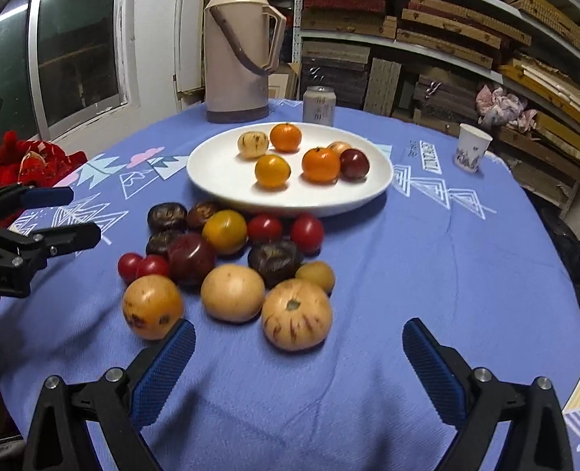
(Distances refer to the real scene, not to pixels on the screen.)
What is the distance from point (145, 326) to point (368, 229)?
21.9 cm

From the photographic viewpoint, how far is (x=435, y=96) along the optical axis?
3.436 feet

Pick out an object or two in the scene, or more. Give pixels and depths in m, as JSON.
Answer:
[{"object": "paper cup", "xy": [472, 146], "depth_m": 0.372}, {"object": "drink can", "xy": [320, 105], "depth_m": 0.448}, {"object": "dark plum", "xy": [354, 163], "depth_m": 0.292}, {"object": "white plate", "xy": [368, 197], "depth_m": 0.232}, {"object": "tall beige thermos", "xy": [240, 52], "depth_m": 0.417}]

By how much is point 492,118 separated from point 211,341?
1428 mm

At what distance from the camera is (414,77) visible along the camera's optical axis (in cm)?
113.9

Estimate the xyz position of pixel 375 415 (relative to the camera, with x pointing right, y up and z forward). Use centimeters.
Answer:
(5.1, -10.7, 11.8)

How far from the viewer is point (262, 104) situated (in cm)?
55.0

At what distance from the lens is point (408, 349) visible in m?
0.100

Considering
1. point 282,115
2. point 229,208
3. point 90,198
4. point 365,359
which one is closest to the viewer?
point 365,359

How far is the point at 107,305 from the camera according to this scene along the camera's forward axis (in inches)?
6.68

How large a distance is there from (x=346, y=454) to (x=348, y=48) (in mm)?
1570

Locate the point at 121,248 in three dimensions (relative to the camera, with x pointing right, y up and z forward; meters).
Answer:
(-0.174, -0.011, 0.221)

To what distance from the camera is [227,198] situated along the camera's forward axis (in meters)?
0.221

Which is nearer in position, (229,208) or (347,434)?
(347,434)

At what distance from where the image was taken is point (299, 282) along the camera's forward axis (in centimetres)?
16.3

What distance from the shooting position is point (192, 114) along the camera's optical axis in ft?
1.995

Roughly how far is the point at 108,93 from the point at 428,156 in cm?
160.7

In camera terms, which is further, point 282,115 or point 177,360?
point 282,115
